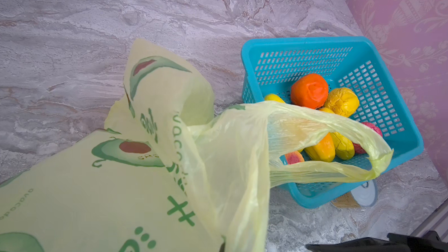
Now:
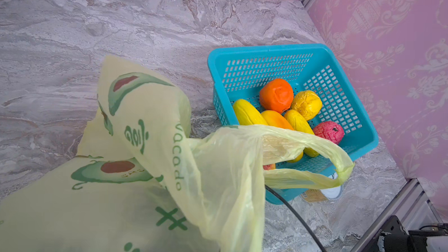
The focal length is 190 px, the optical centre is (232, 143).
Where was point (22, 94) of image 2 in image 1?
[65, 80]
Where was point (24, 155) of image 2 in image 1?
[64, 139]
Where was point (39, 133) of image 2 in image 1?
[78, 118]
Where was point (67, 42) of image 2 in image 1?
[105, 30]
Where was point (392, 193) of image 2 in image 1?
[432, 206]
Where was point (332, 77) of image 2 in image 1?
[373, 73]
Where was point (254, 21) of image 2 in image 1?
[288, 11]
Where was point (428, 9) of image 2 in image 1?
out of view
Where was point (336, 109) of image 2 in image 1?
[375, 109]
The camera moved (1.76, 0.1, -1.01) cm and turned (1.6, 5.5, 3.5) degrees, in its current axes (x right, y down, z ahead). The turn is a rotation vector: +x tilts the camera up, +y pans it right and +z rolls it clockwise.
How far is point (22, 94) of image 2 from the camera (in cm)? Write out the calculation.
In image 1: (65, 80)
Lens distortion: small
With the camera's turn undone = (65, 80) rotated by (-1.6, -5.5, -3.5) degrees = (27, 92)
Disparity in x = 27 - 22 = 5 px, too small to triangulate
Depth ≈ 28.7 cm
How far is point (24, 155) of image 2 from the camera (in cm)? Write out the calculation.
In image 1: (64, 139)
Lens distortion: small
With the camera's turn undone = (64, 139) rotated by (-1.6, -5.5, -3.5) degrees = (29, 156)
Disparity in x = 29 - 24 = 5 px, too small to triangulate
Depth ≈ 26.4 cm
